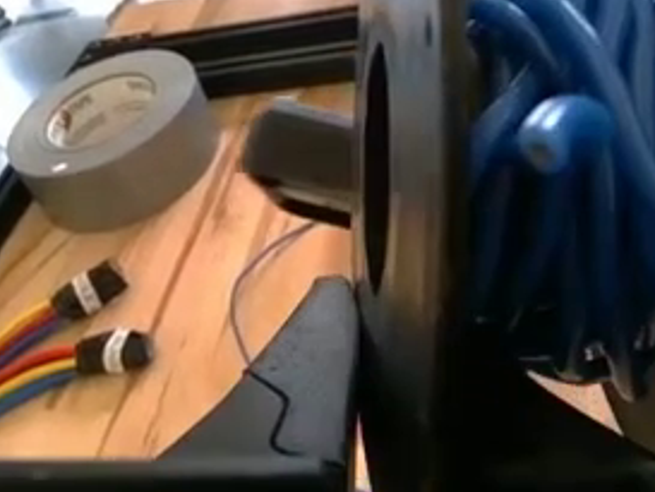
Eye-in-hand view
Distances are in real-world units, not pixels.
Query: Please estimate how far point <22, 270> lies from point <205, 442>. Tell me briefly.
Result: 466mm or so.
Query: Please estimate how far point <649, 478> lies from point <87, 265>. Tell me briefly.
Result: 465mm or so.
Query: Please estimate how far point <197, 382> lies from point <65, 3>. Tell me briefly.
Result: 3111mm or so.
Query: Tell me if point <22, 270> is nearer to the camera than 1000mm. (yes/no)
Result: yes
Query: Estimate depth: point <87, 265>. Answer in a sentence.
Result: It's about 477mm away.
